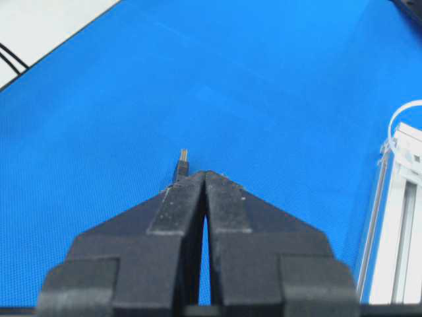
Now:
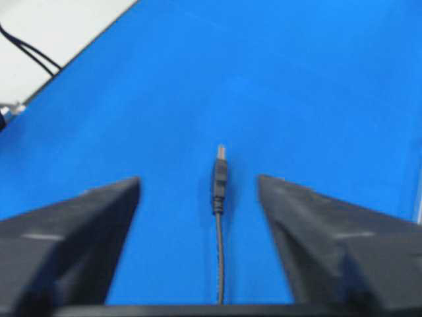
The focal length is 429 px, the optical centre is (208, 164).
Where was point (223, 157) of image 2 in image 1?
[185, 159]
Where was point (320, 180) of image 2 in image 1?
[278, 186]
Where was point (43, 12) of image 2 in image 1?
[14, 14]
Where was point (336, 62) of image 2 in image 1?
[298, 78]
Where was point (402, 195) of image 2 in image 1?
[355, 202]
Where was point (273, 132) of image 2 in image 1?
[235, 139]
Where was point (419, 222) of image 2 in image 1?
[369, 227]
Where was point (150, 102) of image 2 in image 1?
[116, 104]
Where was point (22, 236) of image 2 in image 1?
on the gripper
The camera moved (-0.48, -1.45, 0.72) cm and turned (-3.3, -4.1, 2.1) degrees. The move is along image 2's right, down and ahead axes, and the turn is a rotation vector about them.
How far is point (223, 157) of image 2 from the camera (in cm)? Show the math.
Match in image 1: (185, 159)
Lens distortion: small
Without the rotation = (185, 159) rotated by (3.3, 4.1, -2.1) degrees = (215, 135)
Disparity in y = 135 - 157 = -22 px
Pixels from centre = 135 - 164 = -29 px
Depth = (focal length * move down - pixels from centre * move ahead) / disparity = (429 * (-1.45) - (-29) * 0.72) / (-22) = (-622.05 - (-20.88)) / (-22) = -601.17 / (-22) = 27.3 cm
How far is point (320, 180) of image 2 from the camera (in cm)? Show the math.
Match in image 1: (278, 186)
Lens distortion: small
Without the rotation = (278, 186) rotated by (3.3, 4.1, -2.1) degrees = (310, 158)
Disparity in y = 158 - 180 = -22 px
Pixels from centre = 158 - 164 = -6 px
Depth = (focal length * move down - pixels from centre * move ahead) / disparity = (429 * (-1.45) - (-6) * 0.72) / (-22) = (-622.05 - (-4.32)) / (-22) = -617.73 / (-22) = 28.1 cm
